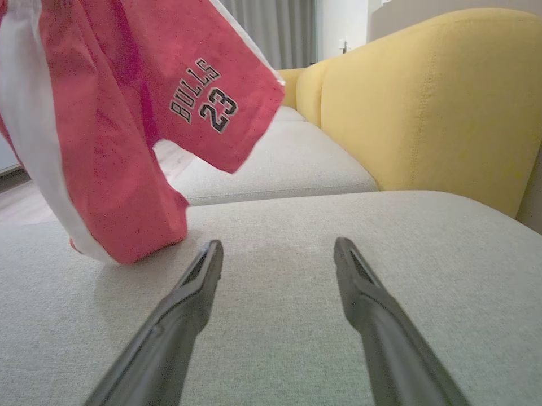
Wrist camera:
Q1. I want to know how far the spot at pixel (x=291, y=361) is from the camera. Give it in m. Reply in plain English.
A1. Approximately 0.197m.

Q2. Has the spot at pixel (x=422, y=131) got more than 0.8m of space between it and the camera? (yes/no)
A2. no

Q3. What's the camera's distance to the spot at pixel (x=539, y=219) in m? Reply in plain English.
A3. It's 0.595m away.

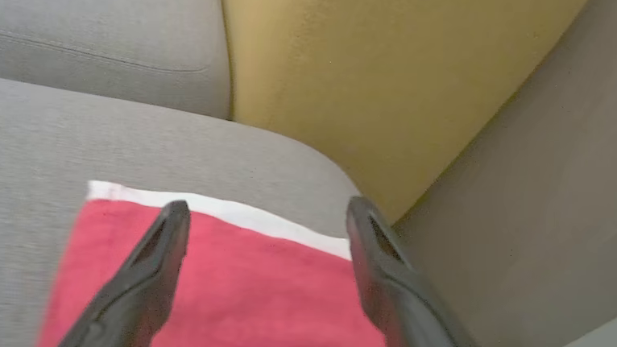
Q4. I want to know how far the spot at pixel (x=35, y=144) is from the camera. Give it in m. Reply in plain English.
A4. Approximately 0.235m.

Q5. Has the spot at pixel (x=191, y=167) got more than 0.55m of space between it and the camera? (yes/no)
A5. no

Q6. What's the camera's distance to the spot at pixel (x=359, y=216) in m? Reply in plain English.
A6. It's 0.099m away.

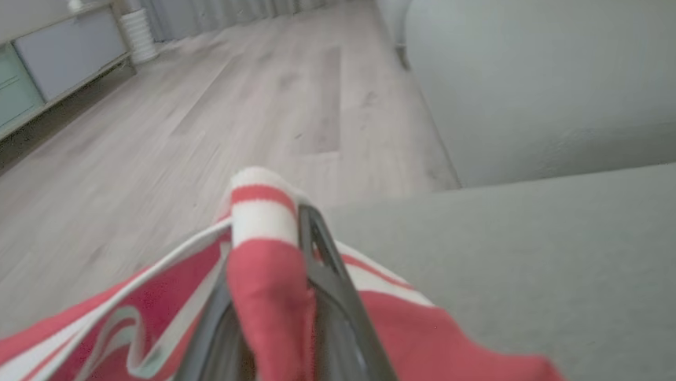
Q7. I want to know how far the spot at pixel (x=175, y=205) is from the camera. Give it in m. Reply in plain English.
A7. Approximately 1.105m.

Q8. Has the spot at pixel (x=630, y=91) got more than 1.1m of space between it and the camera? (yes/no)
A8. no

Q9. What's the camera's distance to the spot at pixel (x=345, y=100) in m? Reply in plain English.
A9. It's 1.535m away.

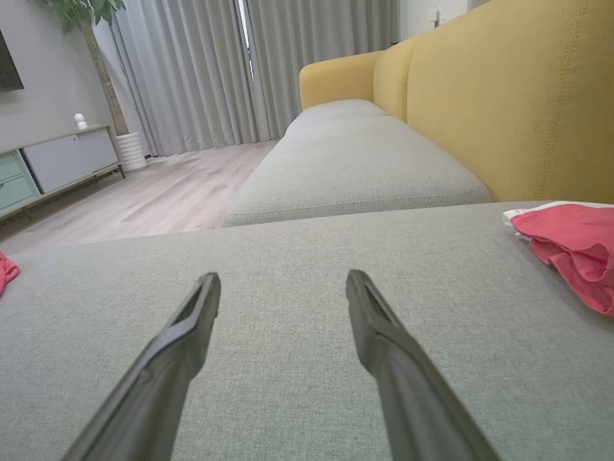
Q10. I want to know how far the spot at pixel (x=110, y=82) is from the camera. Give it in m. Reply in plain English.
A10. Approximately 2.980m.

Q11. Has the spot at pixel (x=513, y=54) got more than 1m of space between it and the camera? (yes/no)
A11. no

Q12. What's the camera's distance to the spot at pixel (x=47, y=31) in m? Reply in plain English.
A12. It's 2.524m away.

